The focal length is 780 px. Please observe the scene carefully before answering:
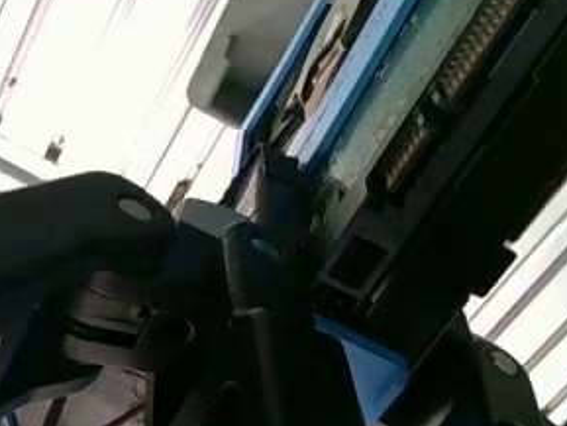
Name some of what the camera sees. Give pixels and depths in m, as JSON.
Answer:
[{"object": "disk", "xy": [452, 34], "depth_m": 0.111}]

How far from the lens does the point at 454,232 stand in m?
0.112

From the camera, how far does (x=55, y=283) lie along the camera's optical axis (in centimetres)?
9.6

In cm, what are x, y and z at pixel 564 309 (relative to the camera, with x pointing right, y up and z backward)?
(19.5, -6.7, -53.6)

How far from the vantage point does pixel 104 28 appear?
1.510 ft

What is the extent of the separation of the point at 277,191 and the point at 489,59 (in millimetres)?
49

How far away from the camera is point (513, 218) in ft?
0.362

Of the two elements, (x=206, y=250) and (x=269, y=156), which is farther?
(x=269, y=156)

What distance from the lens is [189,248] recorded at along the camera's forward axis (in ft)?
0.381

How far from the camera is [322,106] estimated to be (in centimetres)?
15.9

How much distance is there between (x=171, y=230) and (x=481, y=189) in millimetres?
44

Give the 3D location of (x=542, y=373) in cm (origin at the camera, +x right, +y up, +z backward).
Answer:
(19.0, -11.8, -56.0)

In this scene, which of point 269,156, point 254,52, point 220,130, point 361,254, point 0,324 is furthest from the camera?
point 220,130

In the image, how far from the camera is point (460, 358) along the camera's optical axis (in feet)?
0.412

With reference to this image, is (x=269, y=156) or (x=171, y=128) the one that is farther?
(x=171, y=128)

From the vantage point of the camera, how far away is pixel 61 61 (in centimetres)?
46.9
